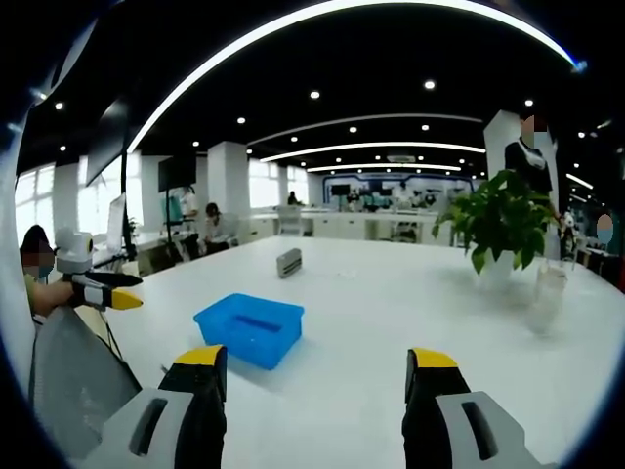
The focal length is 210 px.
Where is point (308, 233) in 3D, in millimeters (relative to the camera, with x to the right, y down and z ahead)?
(-117, -279, 3272)

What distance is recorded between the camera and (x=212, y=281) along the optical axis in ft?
1.966

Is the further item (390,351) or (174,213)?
(174,213)

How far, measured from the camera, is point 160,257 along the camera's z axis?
2243 millimetres

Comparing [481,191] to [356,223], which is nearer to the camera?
[481,191]

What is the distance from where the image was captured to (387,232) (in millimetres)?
3645

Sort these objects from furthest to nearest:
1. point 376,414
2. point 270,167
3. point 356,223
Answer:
point 270,167 > point 356,223 > point 376,414

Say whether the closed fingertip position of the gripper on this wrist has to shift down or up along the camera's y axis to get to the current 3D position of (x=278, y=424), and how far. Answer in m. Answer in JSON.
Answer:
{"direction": "down", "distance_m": 0.135}

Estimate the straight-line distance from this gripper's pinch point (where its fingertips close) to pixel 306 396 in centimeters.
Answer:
15.2

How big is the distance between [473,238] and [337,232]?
2514 mm

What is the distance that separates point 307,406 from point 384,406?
0.094m

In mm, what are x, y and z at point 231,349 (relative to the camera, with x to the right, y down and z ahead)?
(-131, 155, 279)

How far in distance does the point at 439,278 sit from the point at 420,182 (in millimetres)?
4886

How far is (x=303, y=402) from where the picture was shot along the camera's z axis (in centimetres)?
20.5

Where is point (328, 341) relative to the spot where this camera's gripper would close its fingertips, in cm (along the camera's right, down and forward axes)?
(1.8, 9.4, 20.3)

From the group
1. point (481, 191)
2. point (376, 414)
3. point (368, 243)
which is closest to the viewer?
point (376, 414)

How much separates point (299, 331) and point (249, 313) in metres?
0.121

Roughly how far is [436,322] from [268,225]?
3411 millimetres

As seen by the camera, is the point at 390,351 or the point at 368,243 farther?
the point at 368,243

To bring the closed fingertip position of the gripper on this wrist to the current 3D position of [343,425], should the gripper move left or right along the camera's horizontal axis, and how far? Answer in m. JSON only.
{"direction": "right", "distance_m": 0.027}

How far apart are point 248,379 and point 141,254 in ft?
10.548

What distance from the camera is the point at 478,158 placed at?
138.31 inches

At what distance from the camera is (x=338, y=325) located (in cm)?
37.4

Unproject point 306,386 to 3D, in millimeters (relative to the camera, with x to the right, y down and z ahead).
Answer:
(-12, 180, 231)

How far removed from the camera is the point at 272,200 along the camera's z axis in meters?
5.908

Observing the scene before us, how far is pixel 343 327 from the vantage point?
1.202 ft

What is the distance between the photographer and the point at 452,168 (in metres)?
3.997
